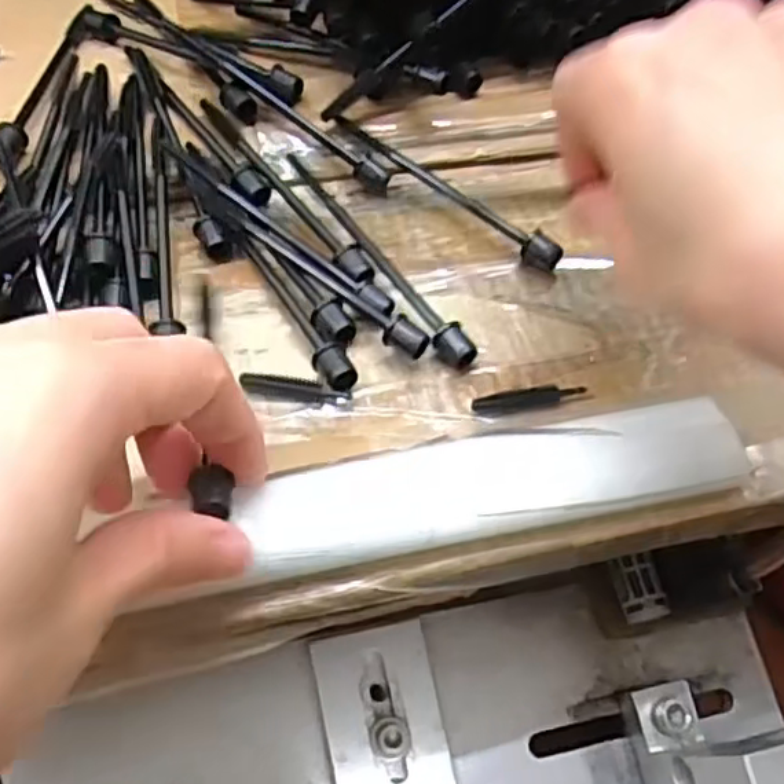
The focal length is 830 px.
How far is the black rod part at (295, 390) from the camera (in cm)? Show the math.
Edge pixels: (240, 384), (351, 396)
Real size ~ 3.3 cm
Size in pixels = sqrt((351 - 240)**2 + (396 - 384)**2) = 112 px
Depth = focal length * real size / size in pixels = 830 * 3.3 / 112 = 24.5 cm
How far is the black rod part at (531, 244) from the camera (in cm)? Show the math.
Edge pixels: (342, 116), (554, 270)
Real size ~ 9.2 cm
Size in pixels = sqrt((554 - 342)**2 + (270 - 116)**2) = 262 px
Depth = focal length * real size / size in pixels = 830 * 9.2 / 262 = 29.1 cm
